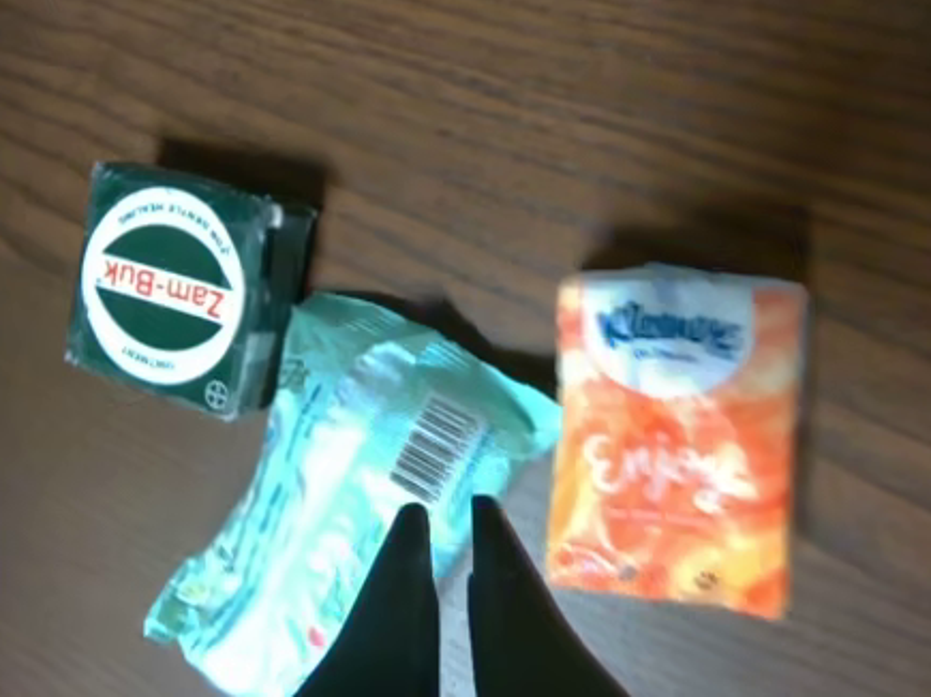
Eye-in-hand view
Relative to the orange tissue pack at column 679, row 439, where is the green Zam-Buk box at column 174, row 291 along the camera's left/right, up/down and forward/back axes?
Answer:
left by 125 mm, up by 33 mm and forward by 45 mm
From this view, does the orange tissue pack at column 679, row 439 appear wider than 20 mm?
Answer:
yes
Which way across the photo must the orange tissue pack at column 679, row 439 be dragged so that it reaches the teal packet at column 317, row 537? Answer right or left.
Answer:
left
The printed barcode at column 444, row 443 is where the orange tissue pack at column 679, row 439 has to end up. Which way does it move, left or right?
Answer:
left
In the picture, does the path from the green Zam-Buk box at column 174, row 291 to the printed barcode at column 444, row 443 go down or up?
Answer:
down
